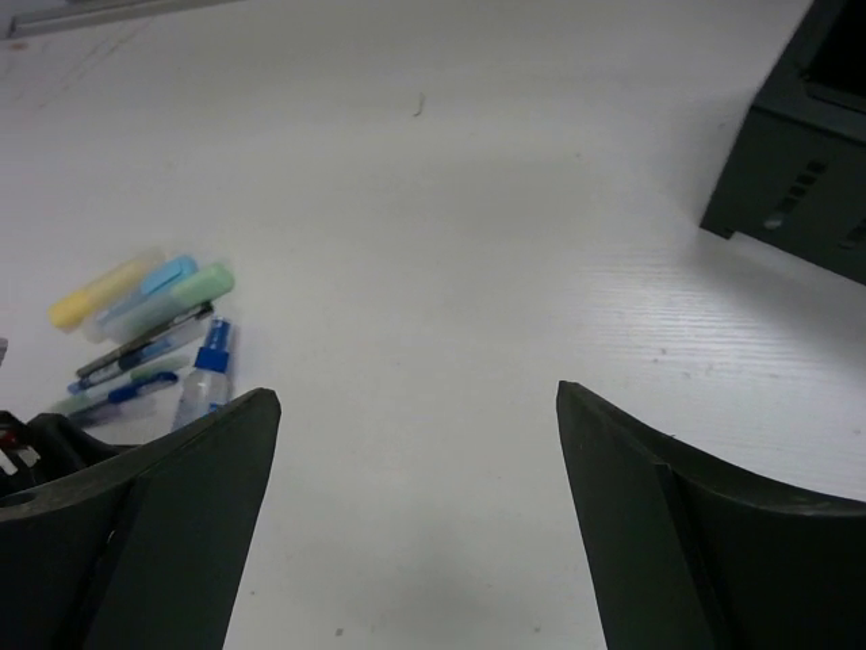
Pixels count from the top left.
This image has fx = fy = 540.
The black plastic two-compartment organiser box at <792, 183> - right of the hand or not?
yep
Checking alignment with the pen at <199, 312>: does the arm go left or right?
Left, judging by the image.
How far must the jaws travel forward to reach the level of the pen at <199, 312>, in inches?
It's 7.8 in.
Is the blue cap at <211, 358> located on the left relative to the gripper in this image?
yep
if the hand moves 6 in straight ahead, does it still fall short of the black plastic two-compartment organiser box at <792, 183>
nope
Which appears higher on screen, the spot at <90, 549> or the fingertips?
In the camera image, the fingertips appear higher than the spot at <90, 549>.
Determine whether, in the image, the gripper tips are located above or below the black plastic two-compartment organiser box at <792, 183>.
In the image, the gripper tips are below the black plastic two-compartment organiser box at <792, 183>.
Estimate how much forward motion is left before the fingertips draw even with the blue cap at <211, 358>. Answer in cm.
About 15.4 cm, forward only.
